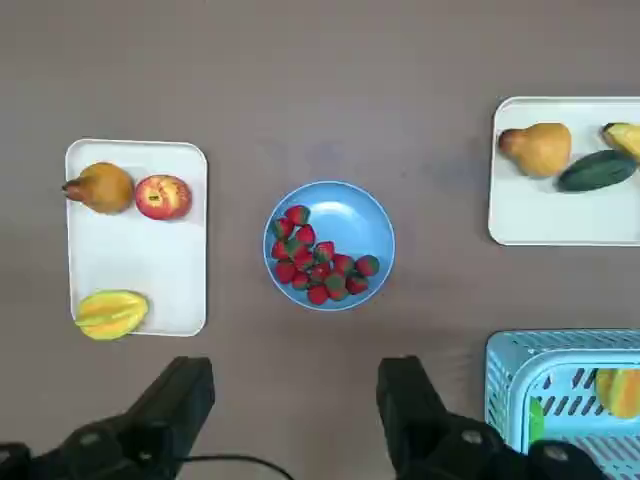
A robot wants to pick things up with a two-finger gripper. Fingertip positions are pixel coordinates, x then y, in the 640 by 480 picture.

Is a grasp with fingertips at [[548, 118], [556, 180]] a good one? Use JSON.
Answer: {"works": true}

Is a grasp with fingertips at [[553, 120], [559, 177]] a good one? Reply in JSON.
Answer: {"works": true}

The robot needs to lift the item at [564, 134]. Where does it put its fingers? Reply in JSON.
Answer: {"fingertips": [[528, 178], [550, 119]]}

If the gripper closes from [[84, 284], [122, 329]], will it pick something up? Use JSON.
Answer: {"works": false, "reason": "finger_hits_object"}

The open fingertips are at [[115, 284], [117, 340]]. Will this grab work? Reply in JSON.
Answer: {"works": true}

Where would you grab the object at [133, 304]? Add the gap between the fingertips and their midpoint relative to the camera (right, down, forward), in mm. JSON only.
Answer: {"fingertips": [[115, 284], [116, 340]], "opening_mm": 90, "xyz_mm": [-320, 106, 595]}

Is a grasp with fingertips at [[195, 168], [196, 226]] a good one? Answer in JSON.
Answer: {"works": false, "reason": "misses"}

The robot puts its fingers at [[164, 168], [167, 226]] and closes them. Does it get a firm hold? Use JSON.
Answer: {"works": true}

